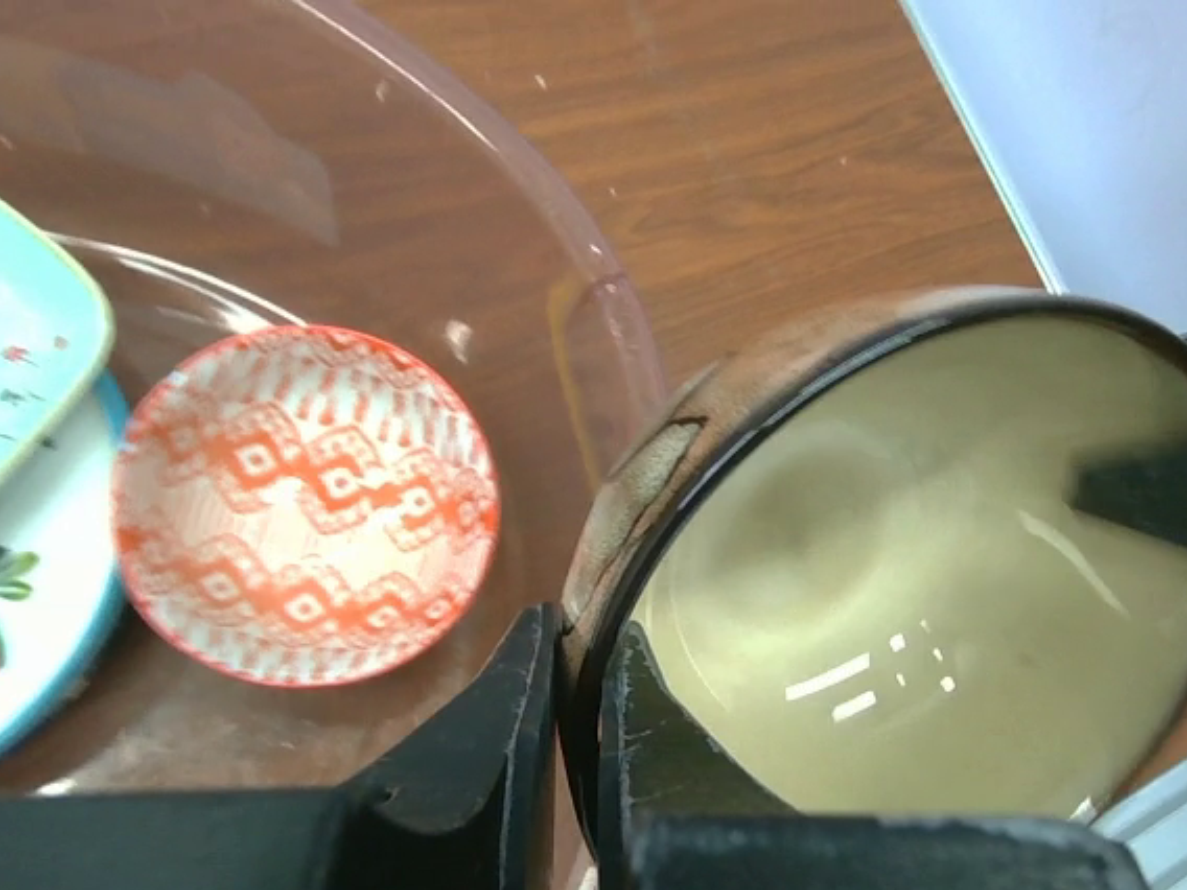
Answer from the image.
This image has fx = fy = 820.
what's the real distance the bin at pixel (x=598, y=293) to the white plate at pixel (x=3, y=627)
Answer in inches. Just the number.
9.1
I'd like the distance from the camera to the bin at pixel (x=598, y=293). Answer in inches. Just the number.
9.3
What's the range from the camera to the red-patterned small bowl at pixel (x=306, y=502) in inches? Just the number.
12.0
